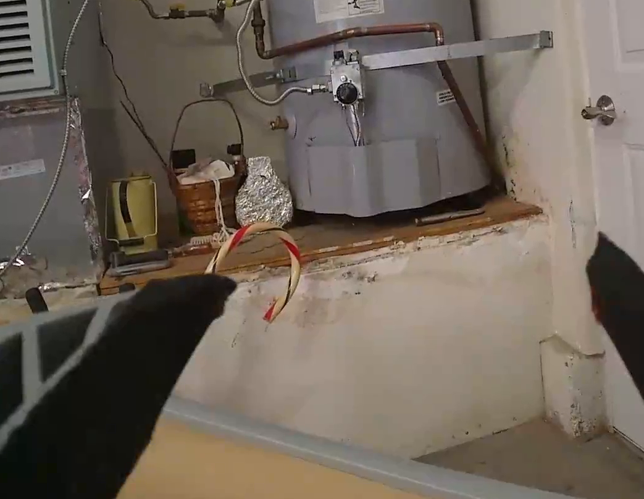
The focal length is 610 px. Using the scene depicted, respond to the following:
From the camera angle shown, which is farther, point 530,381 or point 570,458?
point 530,381

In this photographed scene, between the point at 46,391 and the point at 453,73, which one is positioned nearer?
the point at 46,391

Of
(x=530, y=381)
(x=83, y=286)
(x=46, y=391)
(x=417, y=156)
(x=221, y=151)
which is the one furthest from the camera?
(x=221, y=151)

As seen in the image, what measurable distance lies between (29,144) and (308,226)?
734 millimetres

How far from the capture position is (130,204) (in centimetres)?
158.0

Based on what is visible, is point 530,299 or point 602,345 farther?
point 530,299

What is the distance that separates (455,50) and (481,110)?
0.32 m

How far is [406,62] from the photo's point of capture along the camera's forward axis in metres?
1.48

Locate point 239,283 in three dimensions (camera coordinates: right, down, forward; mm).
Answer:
(-189, 79, 1413)

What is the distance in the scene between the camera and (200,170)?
5.611 feet

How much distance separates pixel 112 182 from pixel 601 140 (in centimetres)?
123.2

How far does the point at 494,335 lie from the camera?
1.62 metres

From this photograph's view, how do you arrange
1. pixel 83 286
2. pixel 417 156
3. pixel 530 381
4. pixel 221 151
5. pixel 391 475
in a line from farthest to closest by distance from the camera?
1. pixel 221 151
2. pixel 530 381
3. pixel 417 156
4. pixel 83 286
5. pixel 391 475

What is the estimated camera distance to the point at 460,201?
174.7cm

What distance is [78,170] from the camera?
1.49m

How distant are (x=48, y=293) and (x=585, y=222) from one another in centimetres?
128.7

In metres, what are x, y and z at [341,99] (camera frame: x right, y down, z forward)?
(0.039, -0.369, 1.476)

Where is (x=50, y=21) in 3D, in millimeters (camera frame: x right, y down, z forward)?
(-601, -479, 1263)

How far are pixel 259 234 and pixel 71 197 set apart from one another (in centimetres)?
47.4

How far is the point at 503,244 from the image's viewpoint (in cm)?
156.1

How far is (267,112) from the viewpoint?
6.306ft

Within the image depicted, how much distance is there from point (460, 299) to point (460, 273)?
0.07 metres

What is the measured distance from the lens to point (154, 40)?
193.9cm
